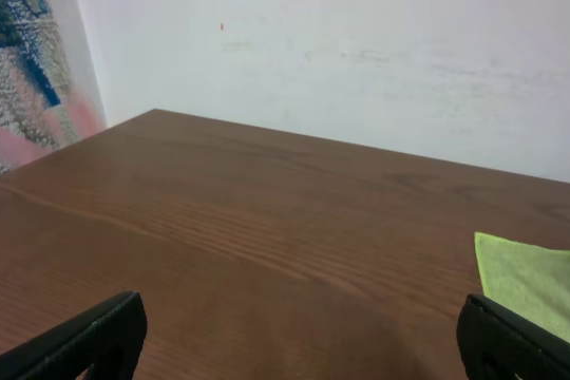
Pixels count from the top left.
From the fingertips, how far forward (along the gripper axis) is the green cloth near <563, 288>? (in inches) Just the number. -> 7.6
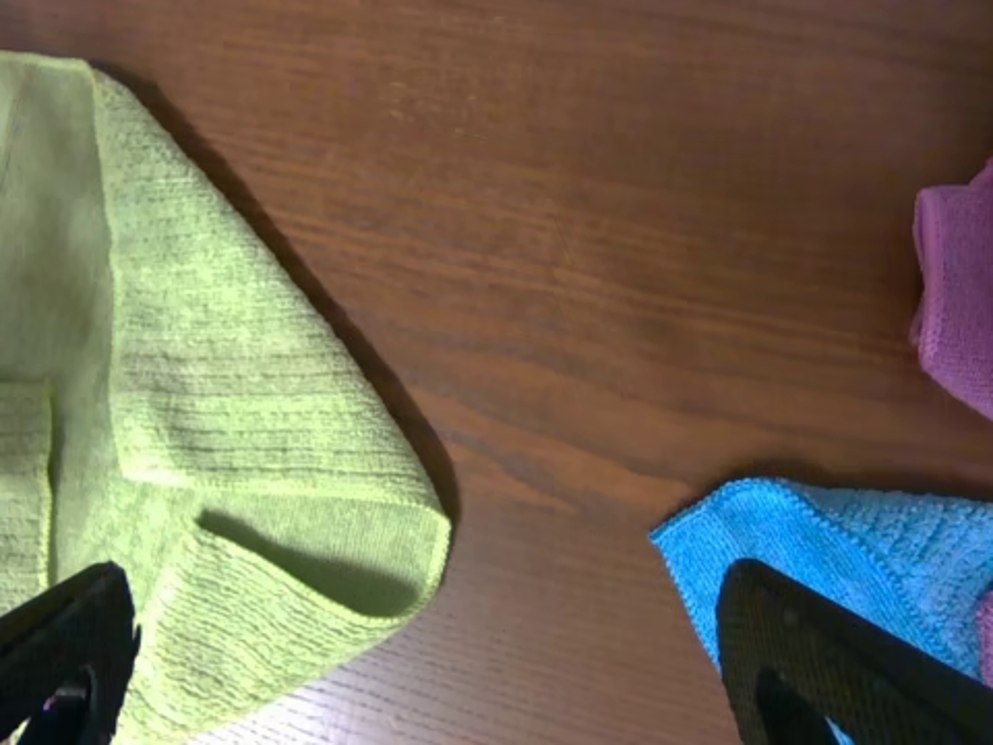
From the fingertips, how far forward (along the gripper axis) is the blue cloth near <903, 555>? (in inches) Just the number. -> 3.7
